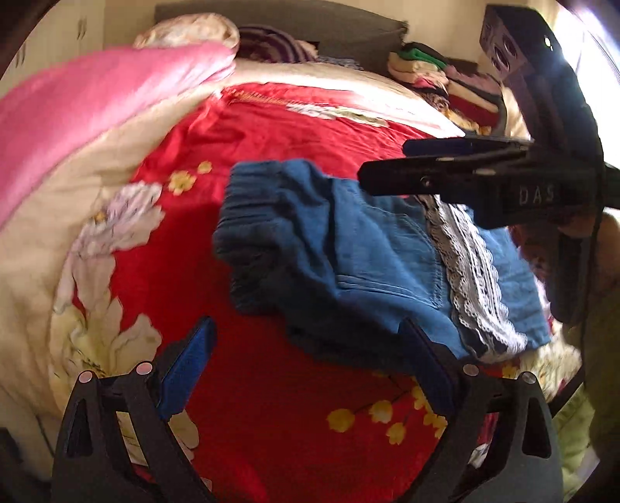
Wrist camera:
Query: What's the depth of the surface at x=278, y=171 in this frame? Reply in plain English.
Result: Somewhere near 14.6 centimetres.
Query: Give the pixel coordinates of the red bedspread.
Result: x=295, y=116
Query: Is the surface at x=140, y=107 nearer to the point the photo was taken from than the surface at x=371, y=200?
Result: No.
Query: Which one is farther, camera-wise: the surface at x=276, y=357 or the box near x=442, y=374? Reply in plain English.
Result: I can't spot any box.
